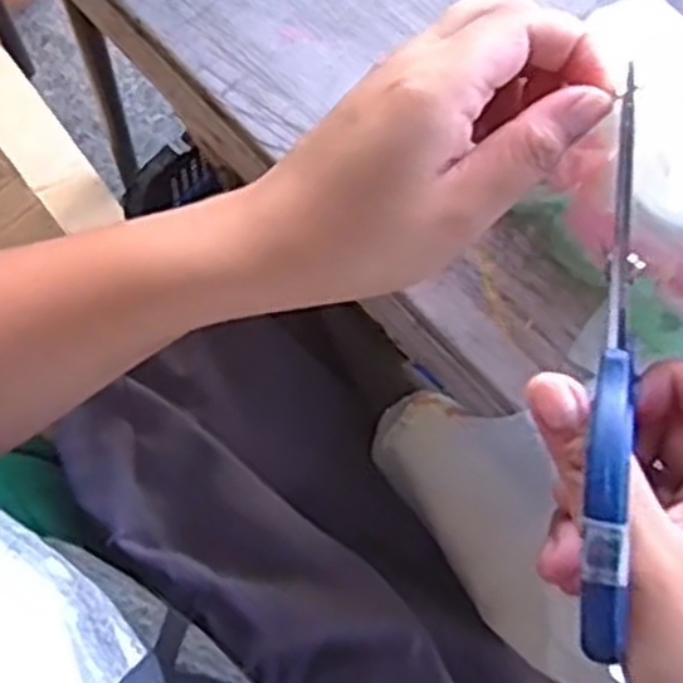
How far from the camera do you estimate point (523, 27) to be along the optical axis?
0.285 metres

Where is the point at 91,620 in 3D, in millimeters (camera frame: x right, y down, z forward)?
(-78, 85, 301)

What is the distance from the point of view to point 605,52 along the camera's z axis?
291 millimetres

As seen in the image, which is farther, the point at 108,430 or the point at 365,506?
the point at 365,506

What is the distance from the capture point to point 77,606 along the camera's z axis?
296 millimetres

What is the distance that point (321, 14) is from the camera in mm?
421

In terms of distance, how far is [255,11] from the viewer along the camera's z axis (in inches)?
16.44

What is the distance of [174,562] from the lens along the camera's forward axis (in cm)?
51.0

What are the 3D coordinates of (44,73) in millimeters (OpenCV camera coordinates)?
(-380, -342, 1146)

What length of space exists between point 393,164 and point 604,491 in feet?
0.345

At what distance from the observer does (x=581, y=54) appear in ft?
0.957

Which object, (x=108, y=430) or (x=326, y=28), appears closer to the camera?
(x=326, y=28)

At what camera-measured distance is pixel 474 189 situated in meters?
0.293

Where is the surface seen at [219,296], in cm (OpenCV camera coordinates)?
(-4.1, -1.5, 31.5)

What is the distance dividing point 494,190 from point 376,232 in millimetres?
38

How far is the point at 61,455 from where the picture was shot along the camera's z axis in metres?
0.527

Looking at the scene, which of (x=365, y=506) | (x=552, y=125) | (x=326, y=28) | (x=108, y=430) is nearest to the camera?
(x=552, y=125)

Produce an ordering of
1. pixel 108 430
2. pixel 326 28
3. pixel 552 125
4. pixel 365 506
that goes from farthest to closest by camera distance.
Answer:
pixel 365 506, pixel 108 430, pixel 326 28, pixel 552 125

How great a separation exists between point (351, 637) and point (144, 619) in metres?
0.133

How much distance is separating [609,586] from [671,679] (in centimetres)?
2.9

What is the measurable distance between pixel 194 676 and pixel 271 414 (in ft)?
0.699

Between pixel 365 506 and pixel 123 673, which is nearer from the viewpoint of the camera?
pixel 123 673

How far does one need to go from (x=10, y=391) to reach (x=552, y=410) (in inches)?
7.29
